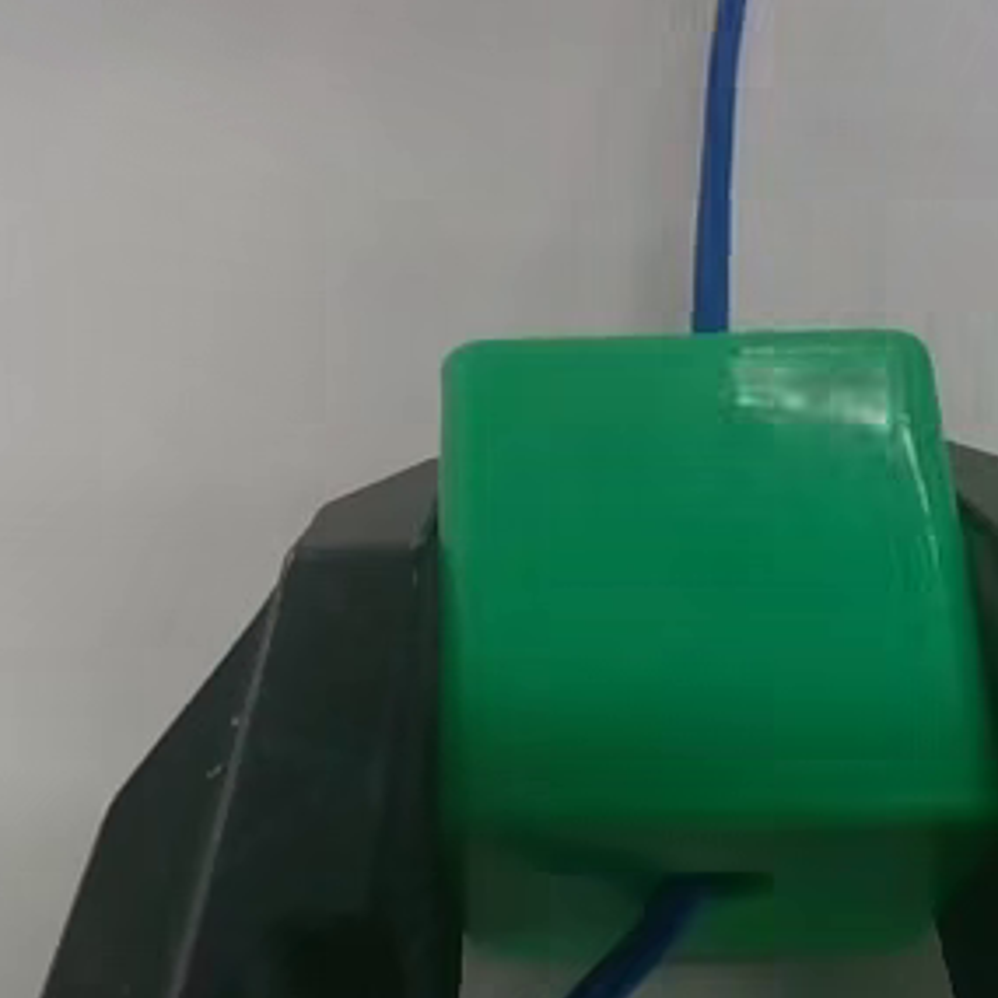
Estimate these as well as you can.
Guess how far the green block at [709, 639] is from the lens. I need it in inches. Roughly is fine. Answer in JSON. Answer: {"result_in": 3}
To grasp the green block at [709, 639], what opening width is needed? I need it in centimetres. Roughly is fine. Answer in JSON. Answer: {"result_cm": 3}
